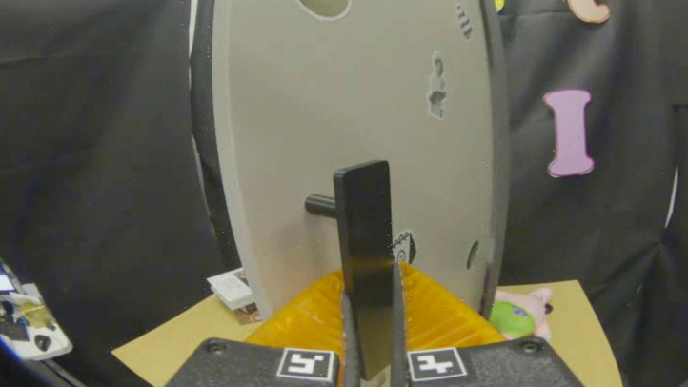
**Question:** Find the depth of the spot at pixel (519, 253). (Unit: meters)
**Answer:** 0.920

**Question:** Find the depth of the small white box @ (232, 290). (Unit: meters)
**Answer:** 0.783

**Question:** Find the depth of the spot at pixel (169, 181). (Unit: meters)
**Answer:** 1.075

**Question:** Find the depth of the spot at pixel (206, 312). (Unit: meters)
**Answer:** 0.829

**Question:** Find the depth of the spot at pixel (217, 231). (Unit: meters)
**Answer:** 1.209

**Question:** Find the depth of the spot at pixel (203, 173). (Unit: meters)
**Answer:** 1.158

